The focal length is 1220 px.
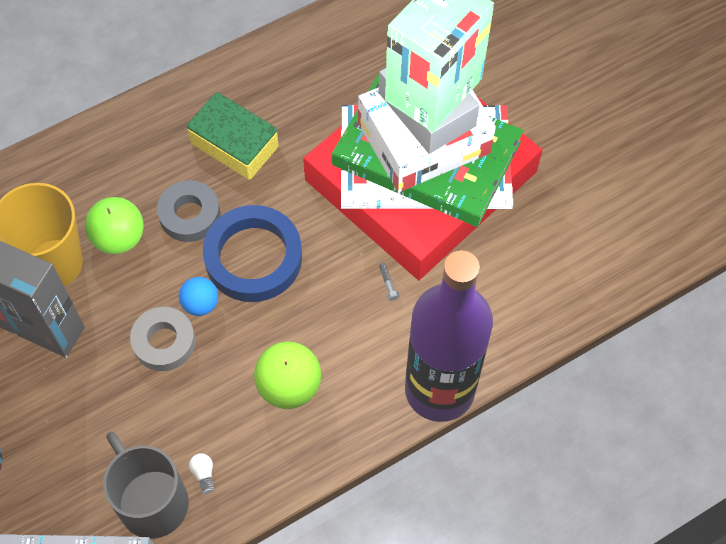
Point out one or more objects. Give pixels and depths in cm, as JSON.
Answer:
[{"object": "bulb", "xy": [202, 472], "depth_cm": 124.9}]

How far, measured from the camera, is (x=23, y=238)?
1.347 meters

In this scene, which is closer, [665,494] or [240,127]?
[240,127]

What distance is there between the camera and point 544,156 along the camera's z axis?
143.8 centimetres

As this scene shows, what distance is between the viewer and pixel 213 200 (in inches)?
54.64

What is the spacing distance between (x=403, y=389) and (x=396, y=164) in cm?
24.1

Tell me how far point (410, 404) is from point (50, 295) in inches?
15.30

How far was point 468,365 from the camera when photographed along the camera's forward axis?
1157 mm

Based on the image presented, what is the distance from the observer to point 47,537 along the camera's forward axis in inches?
47.37

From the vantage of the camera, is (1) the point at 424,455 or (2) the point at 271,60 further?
(1) the point at 424,455

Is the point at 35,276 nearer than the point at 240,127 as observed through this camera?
Yes

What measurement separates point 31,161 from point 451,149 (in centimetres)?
50.2

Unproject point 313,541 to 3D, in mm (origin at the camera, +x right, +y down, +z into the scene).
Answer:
(-79, 432, 1956)

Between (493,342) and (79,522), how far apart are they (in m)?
0.476

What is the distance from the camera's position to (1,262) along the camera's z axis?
1.196 m

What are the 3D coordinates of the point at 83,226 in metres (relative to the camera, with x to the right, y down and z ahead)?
(-0.319, -0.052, 1.394)

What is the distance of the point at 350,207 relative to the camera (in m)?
1.345

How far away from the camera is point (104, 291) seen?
53.51 inches
